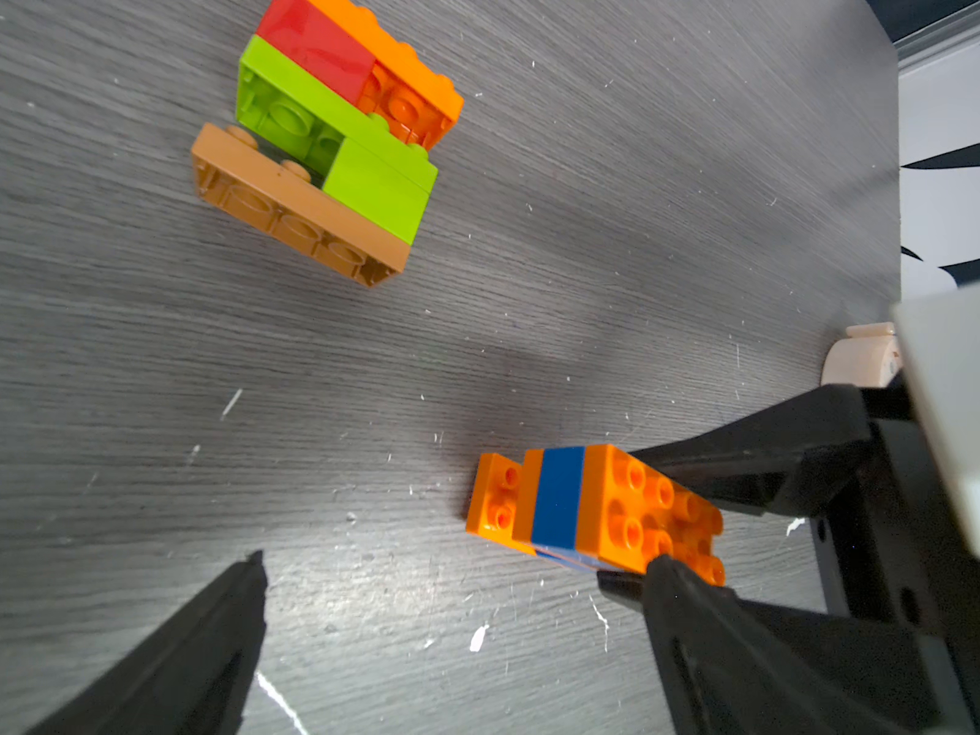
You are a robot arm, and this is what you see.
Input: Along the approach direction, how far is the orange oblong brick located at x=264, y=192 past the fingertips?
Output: 6.0 cm along the approach axis.
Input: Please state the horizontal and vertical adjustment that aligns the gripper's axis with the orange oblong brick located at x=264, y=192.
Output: It's 5.1 cm left and 7.4 cm up.
